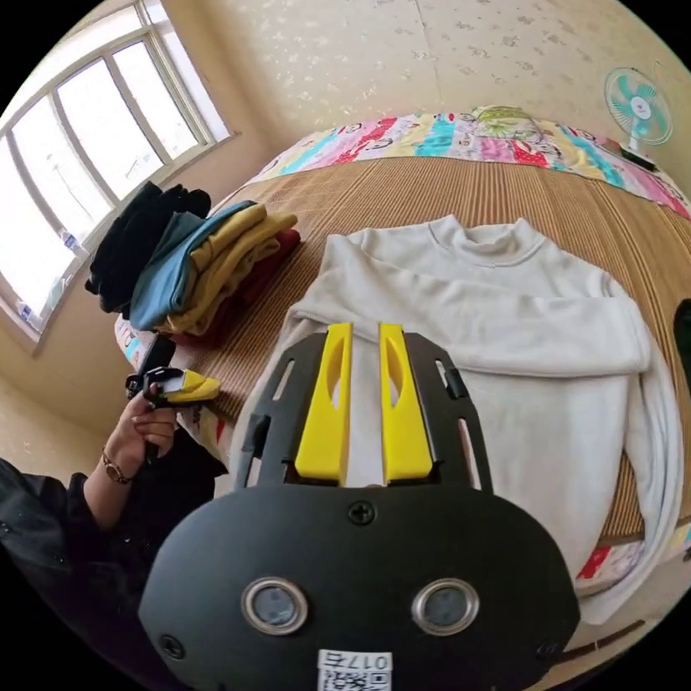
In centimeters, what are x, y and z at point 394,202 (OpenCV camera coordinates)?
(11.0, -33.4, 47.9)

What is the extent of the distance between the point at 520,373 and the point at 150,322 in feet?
1.854

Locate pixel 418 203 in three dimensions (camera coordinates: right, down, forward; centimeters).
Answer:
(16.1, -31.9, 45.2)

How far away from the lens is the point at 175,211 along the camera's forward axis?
45.5 centimetres

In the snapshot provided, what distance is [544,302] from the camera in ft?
0.772

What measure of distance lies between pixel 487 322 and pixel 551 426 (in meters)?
0.146

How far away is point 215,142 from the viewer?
1.130 meters

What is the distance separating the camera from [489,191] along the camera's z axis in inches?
16.20

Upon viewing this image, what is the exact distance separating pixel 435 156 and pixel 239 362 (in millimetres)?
821

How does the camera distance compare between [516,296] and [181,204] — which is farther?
[181,204]

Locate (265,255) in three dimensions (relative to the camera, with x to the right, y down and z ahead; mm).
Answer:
(-156, -170, 415)

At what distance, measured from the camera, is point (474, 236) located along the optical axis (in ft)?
1.075

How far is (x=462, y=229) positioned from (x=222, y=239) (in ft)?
1.323

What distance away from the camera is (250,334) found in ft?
1.308

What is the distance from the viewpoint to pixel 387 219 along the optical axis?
452 millimetres

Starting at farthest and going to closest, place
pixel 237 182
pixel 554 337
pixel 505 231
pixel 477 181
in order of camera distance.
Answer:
1. pixel 237 182
2. pixel 477 181
3. pixel 505 231
4. pixel 554 337

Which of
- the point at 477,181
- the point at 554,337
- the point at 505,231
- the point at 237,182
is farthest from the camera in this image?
the point at 237,182

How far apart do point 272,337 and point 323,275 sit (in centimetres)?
13.1

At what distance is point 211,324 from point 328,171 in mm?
711

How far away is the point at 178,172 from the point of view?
1035 mm

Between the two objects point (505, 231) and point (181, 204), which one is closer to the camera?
point (505, 231)

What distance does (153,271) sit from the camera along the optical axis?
0.415 metres

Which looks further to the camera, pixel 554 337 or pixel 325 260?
pixel 325 260
